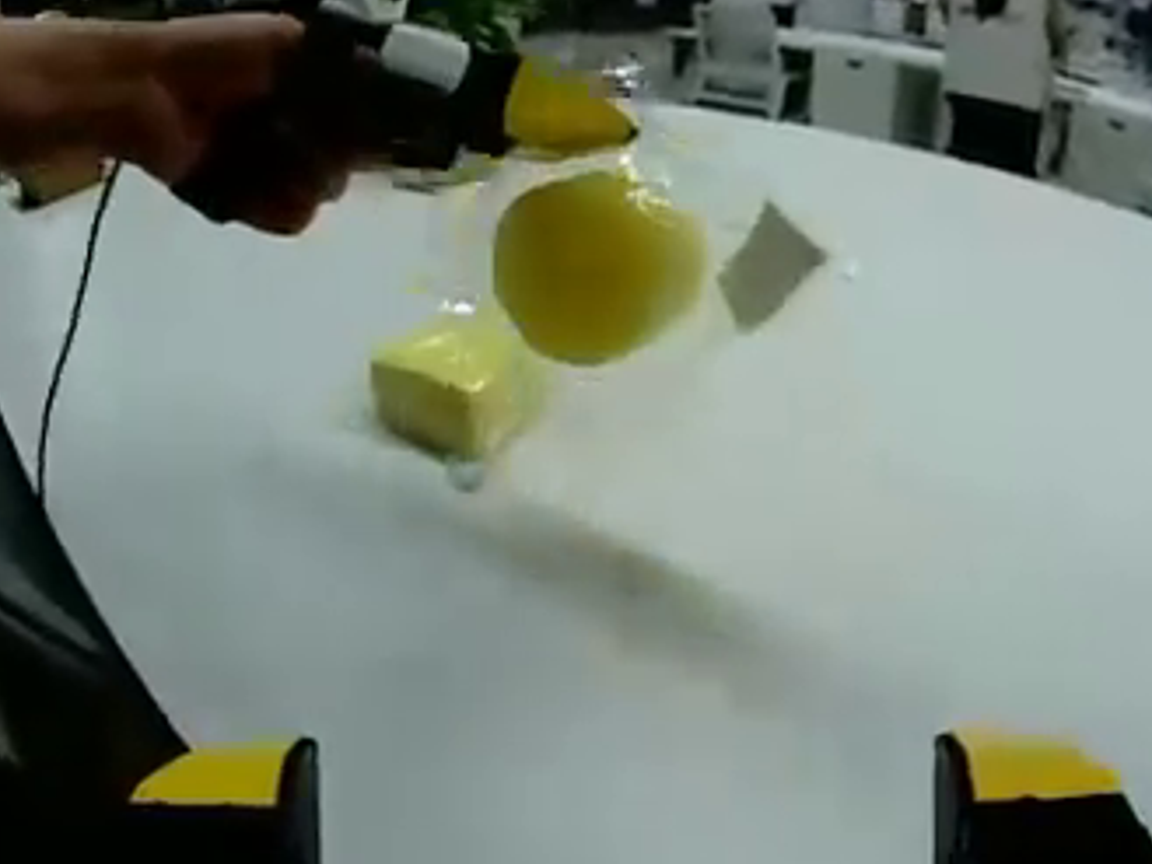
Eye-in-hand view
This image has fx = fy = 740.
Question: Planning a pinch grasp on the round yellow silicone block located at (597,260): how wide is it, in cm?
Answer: 7.2cm

